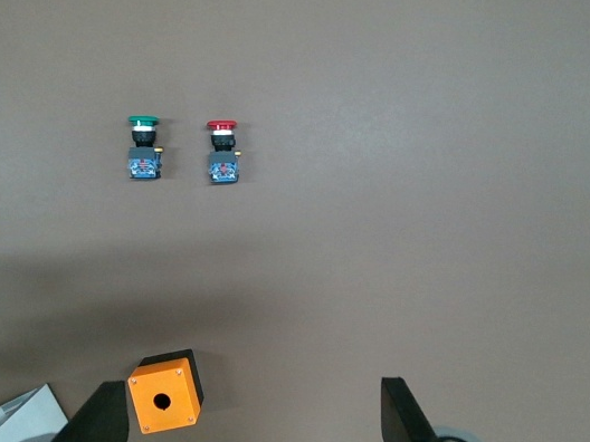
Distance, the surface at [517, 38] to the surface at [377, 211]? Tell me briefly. Best guess: 286 millimeters.
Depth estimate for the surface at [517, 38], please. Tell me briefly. Around 565 millimeters.
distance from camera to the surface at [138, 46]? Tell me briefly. That's 553 millimeters.
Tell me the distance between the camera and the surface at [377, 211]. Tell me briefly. It's roughly 584 millimeters from the lens.
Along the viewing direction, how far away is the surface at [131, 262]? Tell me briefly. About 582 millimeters from the camera.
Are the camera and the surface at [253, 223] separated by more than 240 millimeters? yes
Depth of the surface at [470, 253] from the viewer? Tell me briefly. The surface at [470, 253] sits about 593 millimeters away.
